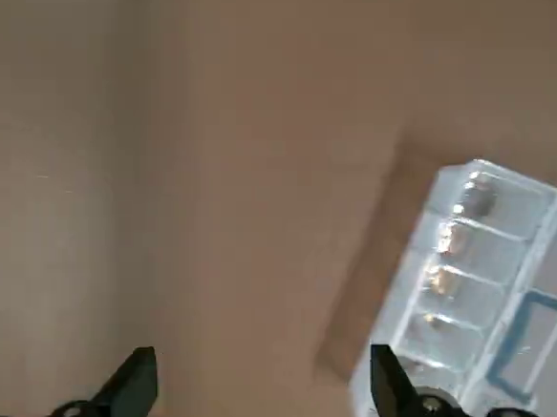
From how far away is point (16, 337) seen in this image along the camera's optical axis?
54.8cm

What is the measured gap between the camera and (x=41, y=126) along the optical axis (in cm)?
50.7

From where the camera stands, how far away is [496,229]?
0.434 meters

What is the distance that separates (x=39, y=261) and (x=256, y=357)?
34.1cm

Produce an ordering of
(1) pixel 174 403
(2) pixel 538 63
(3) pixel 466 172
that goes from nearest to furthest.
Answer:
(3) pixel 466 172
(2) pixel 538 63
(1) pixel 174 403

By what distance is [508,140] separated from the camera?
0.482 meters

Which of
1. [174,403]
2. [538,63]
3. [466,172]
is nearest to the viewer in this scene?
[466,172]

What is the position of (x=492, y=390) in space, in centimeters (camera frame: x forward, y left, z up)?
(47.8, -28.6, -24.4)

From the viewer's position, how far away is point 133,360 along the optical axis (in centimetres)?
12.6

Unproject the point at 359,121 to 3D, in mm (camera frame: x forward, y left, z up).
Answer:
(488, -107, 114)

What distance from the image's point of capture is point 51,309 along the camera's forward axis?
54.0 cm

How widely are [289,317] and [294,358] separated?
6.4 cm

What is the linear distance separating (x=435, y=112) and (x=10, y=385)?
73.0 cm

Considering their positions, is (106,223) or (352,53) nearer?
(352,53)

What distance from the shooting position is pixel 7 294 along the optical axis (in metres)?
0.540

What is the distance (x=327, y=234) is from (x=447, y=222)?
158mm

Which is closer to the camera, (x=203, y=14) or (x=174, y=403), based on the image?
(x=203, y=14)

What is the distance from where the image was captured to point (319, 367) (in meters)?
0.535

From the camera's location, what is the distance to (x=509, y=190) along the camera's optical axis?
0.418 metres

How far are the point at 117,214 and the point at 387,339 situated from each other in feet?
1.305

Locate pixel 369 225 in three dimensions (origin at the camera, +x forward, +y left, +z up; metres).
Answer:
(0.505, -0.125, -0.024)

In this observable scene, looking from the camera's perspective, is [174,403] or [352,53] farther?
[174,403]

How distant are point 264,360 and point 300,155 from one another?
0.989 ft
